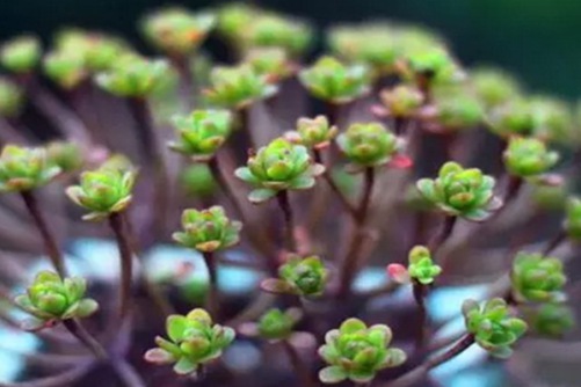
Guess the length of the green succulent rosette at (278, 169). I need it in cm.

2.0 cm.

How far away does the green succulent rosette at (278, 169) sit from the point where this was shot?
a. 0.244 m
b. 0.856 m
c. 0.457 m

c

